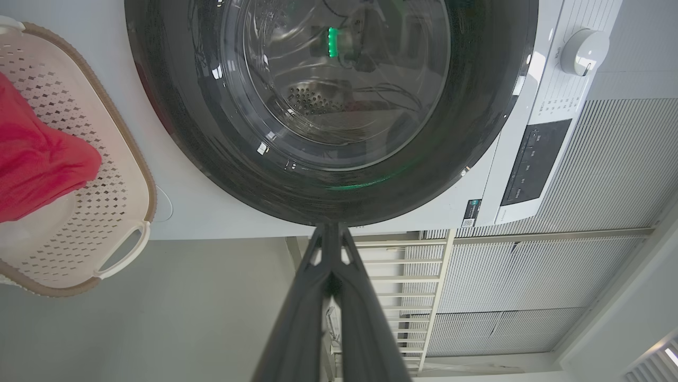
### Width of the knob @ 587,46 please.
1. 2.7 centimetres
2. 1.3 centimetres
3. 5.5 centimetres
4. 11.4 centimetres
3. 5.5 centimetres

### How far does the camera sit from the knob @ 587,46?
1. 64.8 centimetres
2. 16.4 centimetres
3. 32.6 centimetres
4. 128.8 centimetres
3. 32.6 centimetres

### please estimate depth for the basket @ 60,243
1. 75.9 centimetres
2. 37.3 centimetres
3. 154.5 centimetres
2. 37.3 centimetres

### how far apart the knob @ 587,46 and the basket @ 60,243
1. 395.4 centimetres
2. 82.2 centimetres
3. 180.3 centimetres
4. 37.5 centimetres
2. 82.2 centimetres

